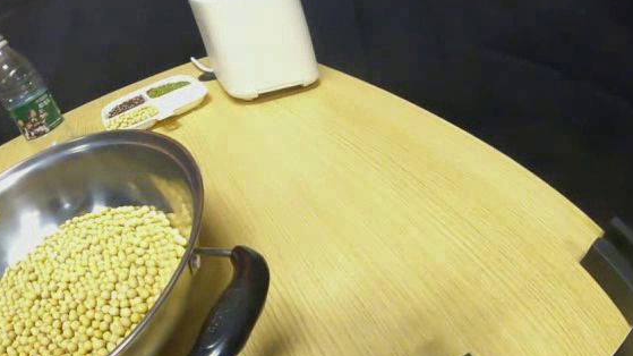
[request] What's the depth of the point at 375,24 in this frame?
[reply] The depth is 33.3 in.
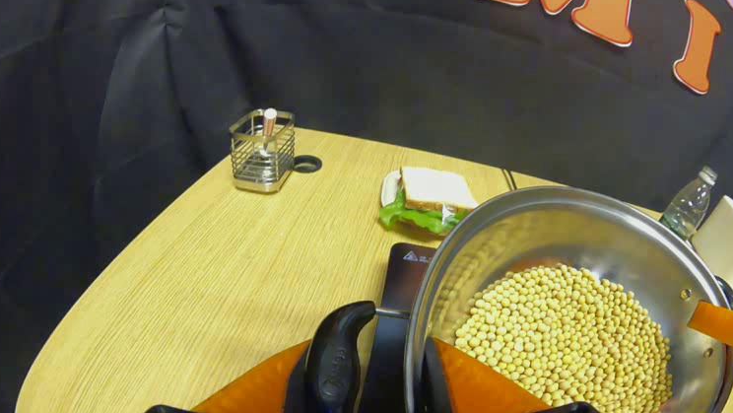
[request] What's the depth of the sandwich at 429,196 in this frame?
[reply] The depth is 16.1 in.
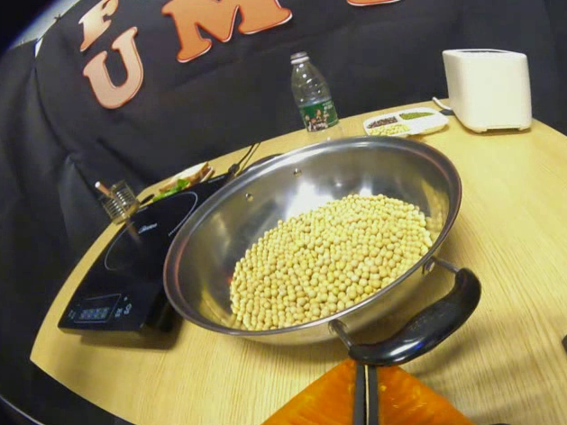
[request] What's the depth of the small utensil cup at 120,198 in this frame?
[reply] The depth is 31.1 in.
